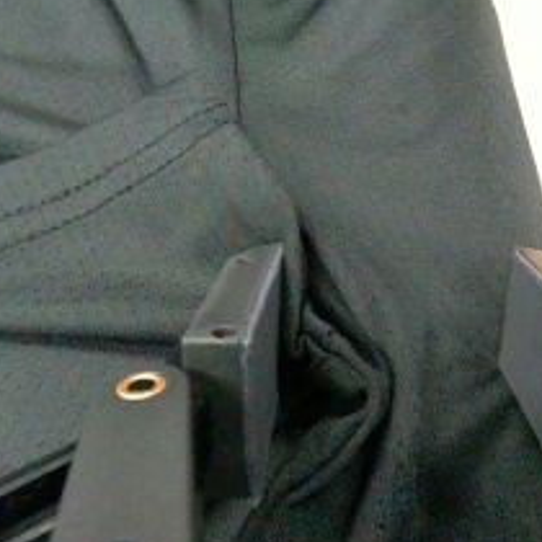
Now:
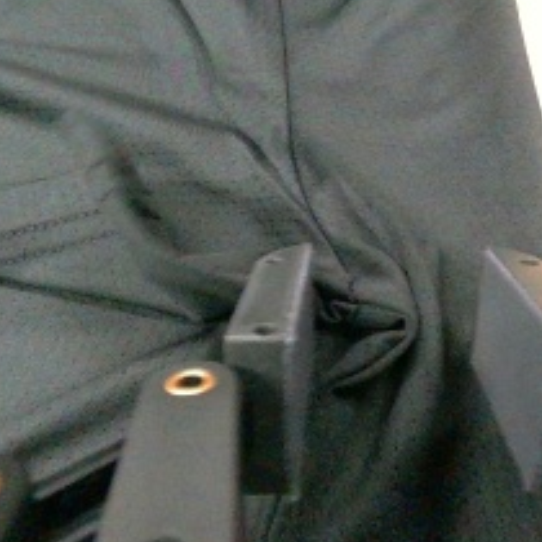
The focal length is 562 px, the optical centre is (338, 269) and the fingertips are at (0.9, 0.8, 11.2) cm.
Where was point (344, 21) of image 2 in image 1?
[306, 38]
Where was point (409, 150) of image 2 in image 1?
[384, 185]
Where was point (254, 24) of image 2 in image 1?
[201, 35]
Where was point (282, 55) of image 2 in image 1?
[234, 74]
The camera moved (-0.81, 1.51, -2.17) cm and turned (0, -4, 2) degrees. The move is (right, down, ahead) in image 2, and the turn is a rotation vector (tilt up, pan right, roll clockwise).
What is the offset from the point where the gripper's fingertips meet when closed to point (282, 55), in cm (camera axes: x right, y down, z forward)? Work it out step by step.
In image 1: (234, 74)
Lens distortion: small
Without the rotation = (234, 74) rotated by (0, 4, -2) degrees = (267, 79)
Parallax in y = 79 − 55 = 24 px
Pixels from centre = 79 − 269 = -190 px
Depth = (focal length × move down − pixels from centre × move ahead) ÷ parallax = (562 × 1.51 − (-190) × (-2.17)) ÷ 24 = (848.62 − 412.3) ÷ 24 = 436.32 ÷ 24 = 18.2 cm
Right of the camera = (x − centre x) × depth ÷ focal length = (282 − 338) × 18.2 ÷ 562 = -1.8 cm
Down from the camera = (y − centre y) × depth ÷ focal length = (55 − 269) × 18.2 ÷ 562 = -6.9 cm
From the fingertips = (right, down, depth) − fingertips = (-1.8, -6.9, 18.2) − (0.9, 0.8, 11.2) = (-2.7, -7.7, 7.0) cm
Would closing now pinch that exact spot? no
